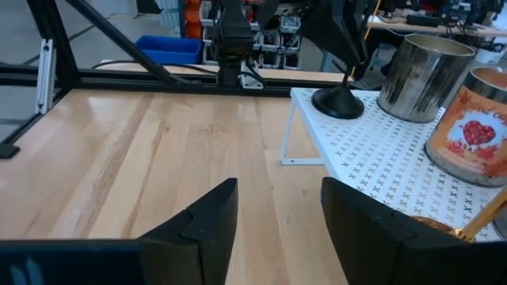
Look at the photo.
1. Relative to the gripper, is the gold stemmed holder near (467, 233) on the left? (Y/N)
N
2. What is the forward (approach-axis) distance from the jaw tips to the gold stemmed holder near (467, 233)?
approximately 28 millimeters
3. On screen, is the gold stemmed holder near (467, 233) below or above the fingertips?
below
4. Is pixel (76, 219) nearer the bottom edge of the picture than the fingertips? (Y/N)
Y
